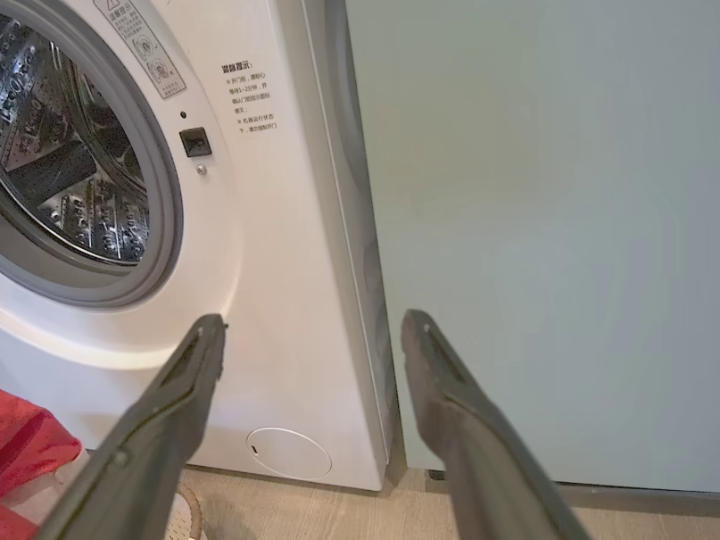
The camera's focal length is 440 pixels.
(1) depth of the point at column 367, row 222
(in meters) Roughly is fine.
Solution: 0.36 meters
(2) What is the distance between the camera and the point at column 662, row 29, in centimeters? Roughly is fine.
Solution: 25 centimeters
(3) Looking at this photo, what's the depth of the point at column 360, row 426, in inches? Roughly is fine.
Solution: 19 inches
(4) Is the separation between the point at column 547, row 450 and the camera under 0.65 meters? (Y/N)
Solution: Y
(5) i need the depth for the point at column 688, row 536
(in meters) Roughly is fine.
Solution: 0.51 meters
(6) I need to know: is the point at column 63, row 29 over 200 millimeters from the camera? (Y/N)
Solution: Y
